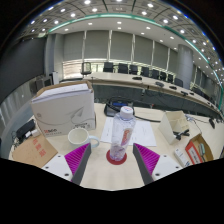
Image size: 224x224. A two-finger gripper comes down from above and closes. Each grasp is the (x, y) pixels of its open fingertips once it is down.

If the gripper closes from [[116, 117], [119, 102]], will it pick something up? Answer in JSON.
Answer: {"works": false, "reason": "finger_hits_object"}

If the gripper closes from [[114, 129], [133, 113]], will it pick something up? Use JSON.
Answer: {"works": true}

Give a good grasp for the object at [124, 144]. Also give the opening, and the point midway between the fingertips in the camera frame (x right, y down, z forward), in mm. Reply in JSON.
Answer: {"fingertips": [[113, 111], [134, 128]], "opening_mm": 82, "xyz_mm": [28, 21, 227]}

